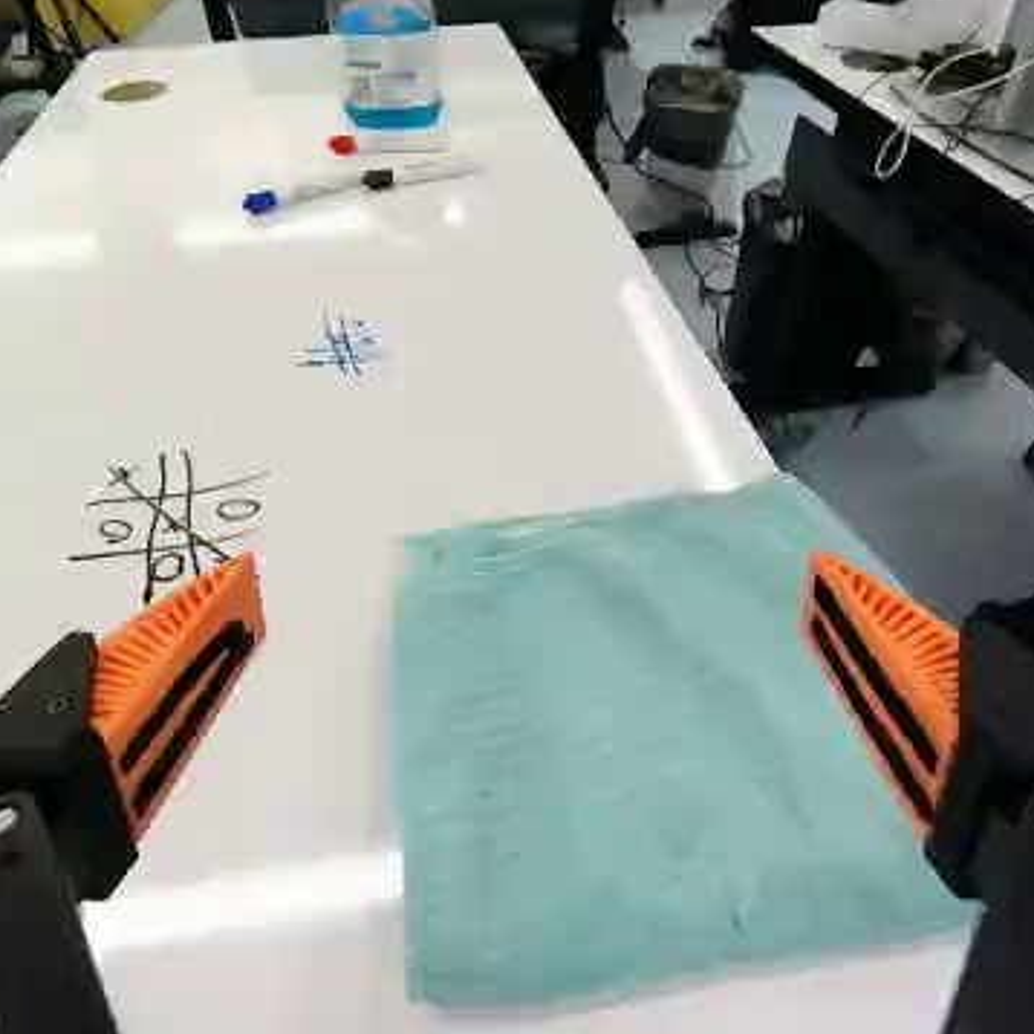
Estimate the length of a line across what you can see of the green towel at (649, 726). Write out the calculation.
Real size ≈ 19.5 cm
Opposite edges: (614, 506), (689, 977)
Size in the image = √((689 - 614)² + (977 - 506)²) = 477 px
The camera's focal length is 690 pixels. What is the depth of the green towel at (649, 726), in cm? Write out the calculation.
Depth = focal length × real size / size in the image = 690 × 19.5 / 477 = 28.2 cm
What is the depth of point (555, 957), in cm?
22.9
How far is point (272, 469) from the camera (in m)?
0.407
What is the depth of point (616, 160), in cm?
246.5
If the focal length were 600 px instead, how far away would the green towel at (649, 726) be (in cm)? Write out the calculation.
Depth = focal length × real size / size in the image = 600 × 19.5 / 477 = 24.5 cm
